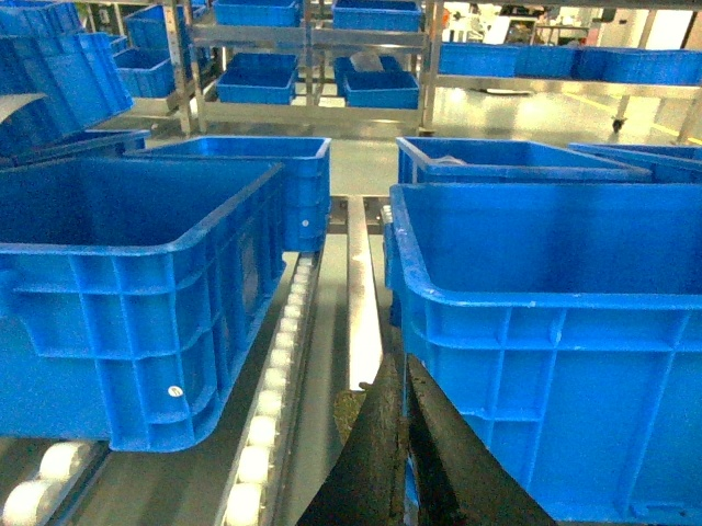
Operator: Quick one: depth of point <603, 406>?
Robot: 10.2 inches
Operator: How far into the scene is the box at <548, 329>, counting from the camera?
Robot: 9.3 inches
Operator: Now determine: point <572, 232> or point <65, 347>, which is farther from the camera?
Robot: point <572, 232>
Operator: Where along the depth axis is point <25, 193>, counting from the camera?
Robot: 22.6 inches
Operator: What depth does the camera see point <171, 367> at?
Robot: 12.5 inches
